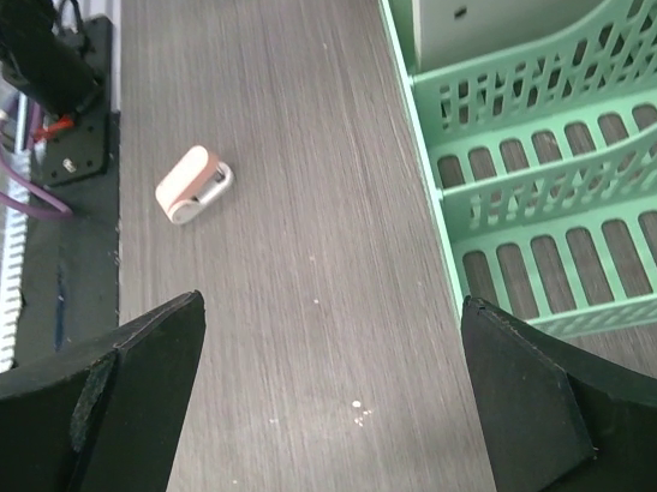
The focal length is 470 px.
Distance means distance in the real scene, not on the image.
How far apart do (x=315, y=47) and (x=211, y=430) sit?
340 millimetres

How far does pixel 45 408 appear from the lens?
0.07 meters

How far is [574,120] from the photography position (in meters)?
0.34

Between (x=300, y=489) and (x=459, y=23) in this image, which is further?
(x=300, y=489)

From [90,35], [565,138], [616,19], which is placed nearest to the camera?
[616,19]

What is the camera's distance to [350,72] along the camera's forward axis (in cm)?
41.5

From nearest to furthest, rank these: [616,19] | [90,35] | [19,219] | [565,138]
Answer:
1. [616,19]
2. [565,138]
3. [19,219]
4. [90,35]

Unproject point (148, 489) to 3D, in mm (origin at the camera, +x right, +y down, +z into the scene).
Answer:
(-42, 57, 109)

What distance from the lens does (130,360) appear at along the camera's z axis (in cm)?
9.9

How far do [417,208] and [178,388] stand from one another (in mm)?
263

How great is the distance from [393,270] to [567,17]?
19.8 centimetres

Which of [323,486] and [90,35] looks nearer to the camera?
[323,486]

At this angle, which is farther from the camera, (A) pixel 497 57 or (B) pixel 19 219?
(B) pixel 19 219

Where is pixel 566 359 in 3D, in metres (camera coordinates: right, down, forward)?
(0.047, 0.022, 0.091)

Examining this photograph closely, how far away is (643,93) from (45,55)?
19.11 inches

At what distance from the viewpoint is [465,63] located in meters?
0.31

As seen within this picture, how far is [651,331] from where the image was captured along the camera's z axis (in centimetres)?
28.9

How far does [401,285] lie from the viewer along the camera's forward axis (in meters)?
0.34

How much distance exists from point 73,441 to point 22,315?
41.8cm

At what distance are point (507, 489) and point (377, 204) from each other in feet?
0.90

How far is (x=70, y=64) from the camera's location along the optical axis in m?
0.44

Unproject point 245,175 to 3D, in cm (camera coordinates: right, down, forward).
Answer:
(-7.2, -6.1, 41.0)

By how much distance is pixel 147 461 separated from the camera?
0.11 meters
